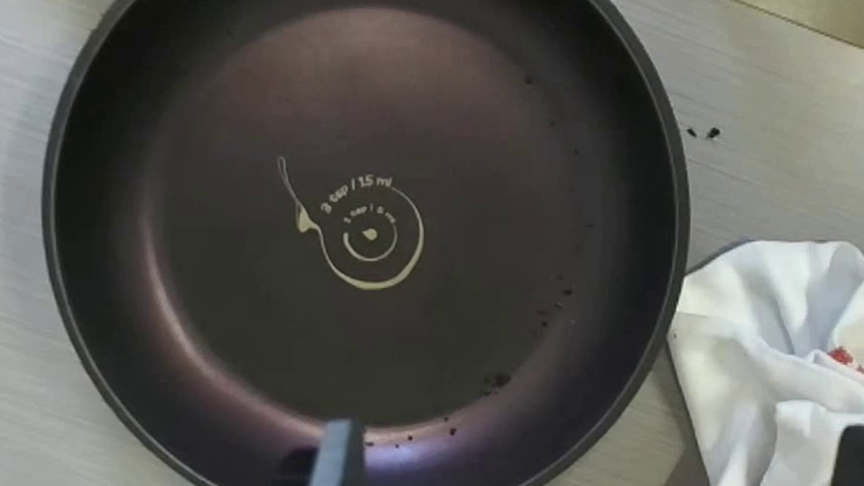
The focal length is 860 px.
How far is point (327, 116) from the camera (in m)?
0.470
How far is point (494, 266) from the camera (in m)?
0.483
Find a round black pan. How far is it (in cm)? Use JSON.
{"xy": [368, 184], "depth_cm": 47.7}
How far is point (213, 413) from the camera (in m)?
0.494
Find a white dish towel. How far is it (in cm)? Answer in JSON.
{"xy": [784, 340], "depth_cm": 48.3}
